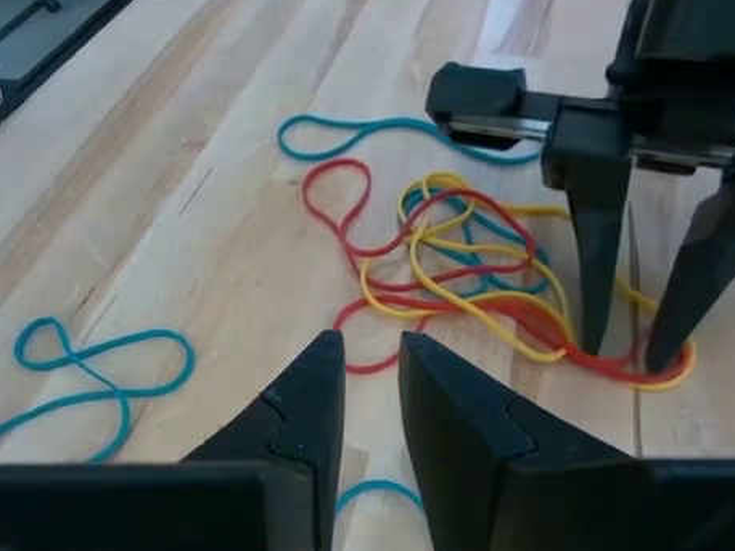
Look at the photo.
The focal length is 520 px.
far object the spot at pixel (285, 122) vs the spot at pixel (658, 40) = spot at pixel (285, 122)
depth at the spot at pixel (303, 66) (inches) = 13.1
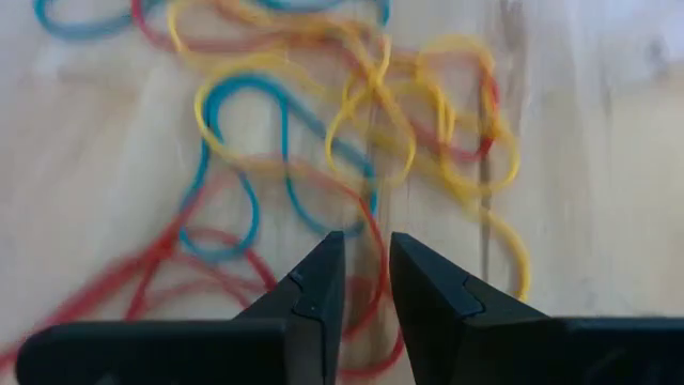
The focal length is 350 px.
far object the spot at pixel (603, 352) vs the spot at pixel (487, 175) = spot at pixel (487, 175)
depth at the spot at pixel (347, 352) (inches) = 4.2
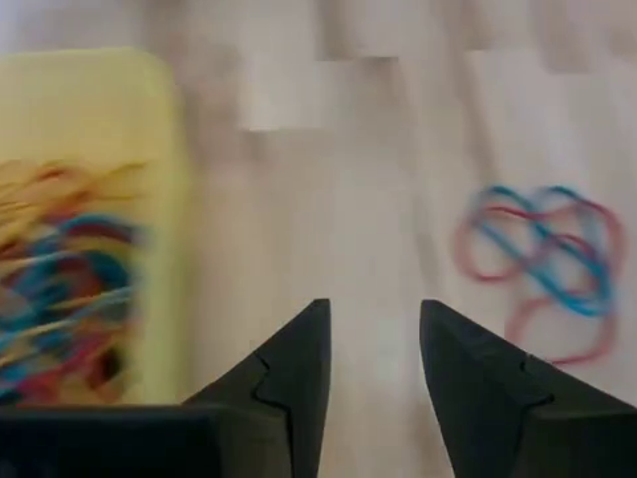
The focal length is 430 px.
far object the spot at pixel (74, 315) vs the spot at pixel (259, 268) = spot at pixel (259, 268)
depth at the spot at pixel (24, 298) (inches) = 6.4
